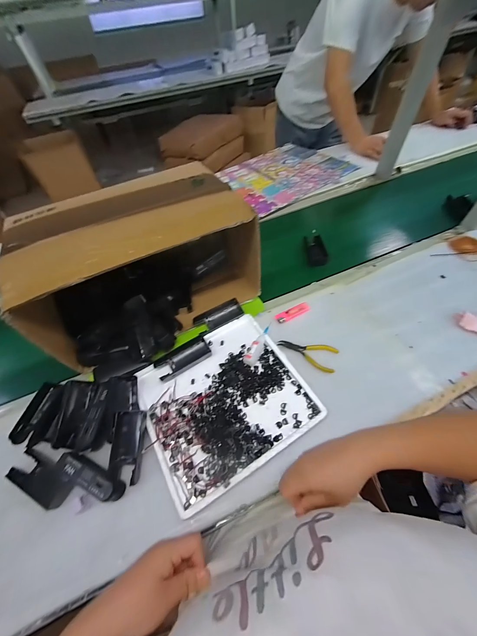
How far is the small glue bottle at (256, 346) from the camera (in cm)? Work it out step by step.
Opposite edges: (269, 326), (245, 364)
True size ≈ 9.0 cm
Apparent size = √((269 - 245)² + (364 - 326)²) = 45 px
Focal length ≈ 240 px
Depth = focal length · true size / apparent size = 240 · 9.0 / 45 = 48.0 cm
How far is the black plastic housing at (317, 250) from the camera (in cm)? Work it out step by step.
Opposite edges: (315, 233), (315, 267)
True size ≈ 9.6 cm
Apparent size = 267 - 233 = 34 px
Depth = focal length · true size / apparent size = 240 · 9.6 / 34 = 67.8 cm
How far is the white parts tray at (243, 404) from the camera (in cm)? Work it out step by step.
Opposite edges: (169, 493), (311, 389)
True size ≈ 31.6 cm
Apparent size = √((311 - 169)² + (493 - 389)²) = 176 px
Depth = focal length · true size / apparent size = 240 · 31.6 / 176 = 43.1 cm
